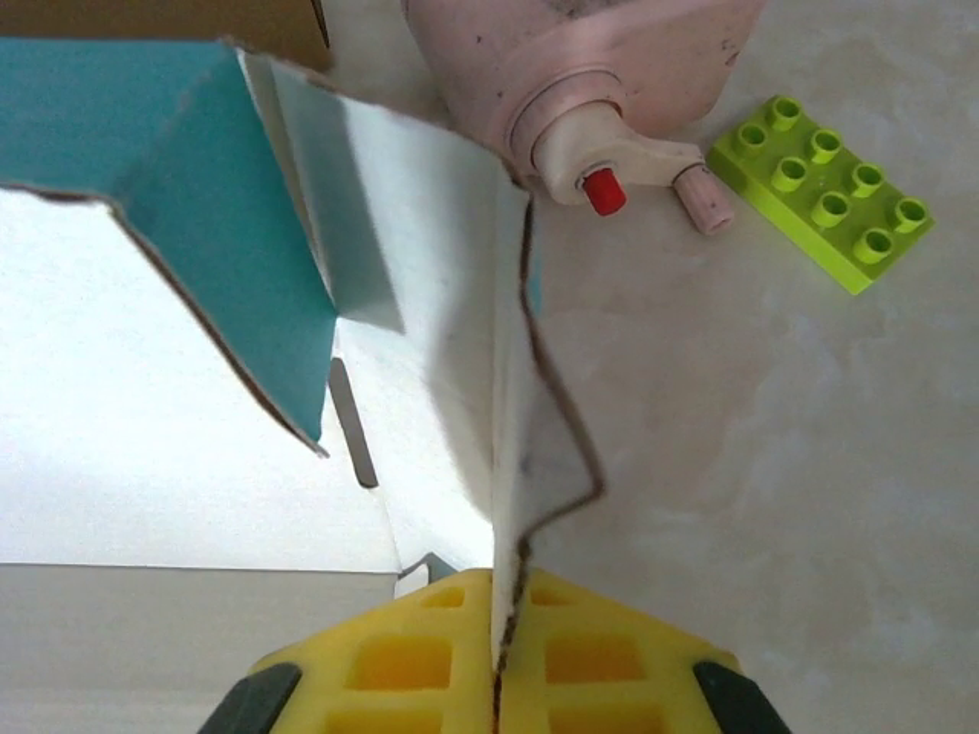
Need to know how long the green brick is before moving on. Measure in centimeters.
6.1 centimetres

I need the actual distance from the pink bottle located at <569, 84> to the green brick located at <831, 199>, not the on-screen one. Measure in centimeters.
8.8 centimetres

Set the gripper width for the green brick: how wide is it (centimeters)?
3.2 centimetres

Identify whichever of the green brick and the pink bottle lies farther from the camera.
the green brick

